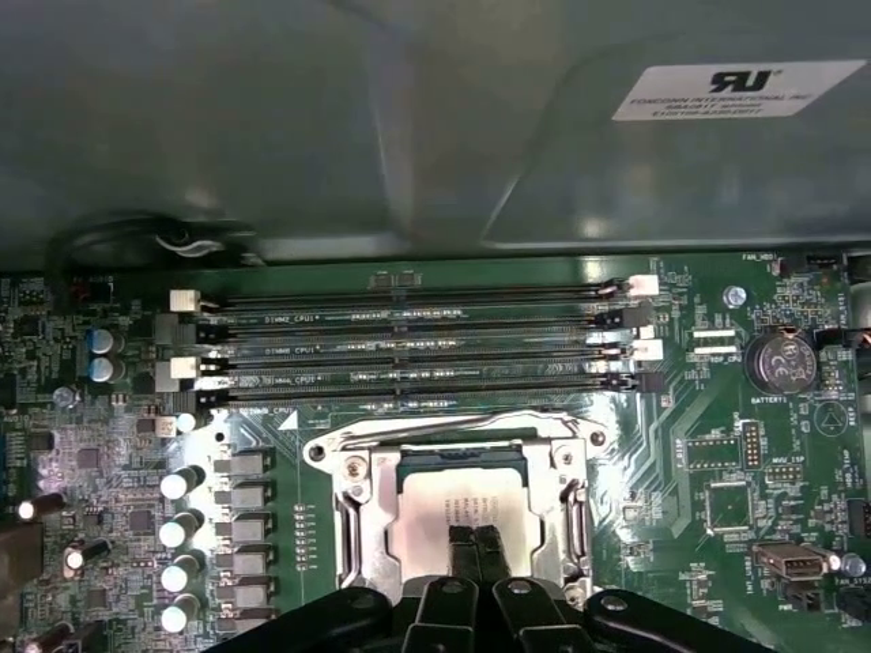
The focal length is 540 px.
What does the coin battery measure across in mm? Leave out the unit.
23
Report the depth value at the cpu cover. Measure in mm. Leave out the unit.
172
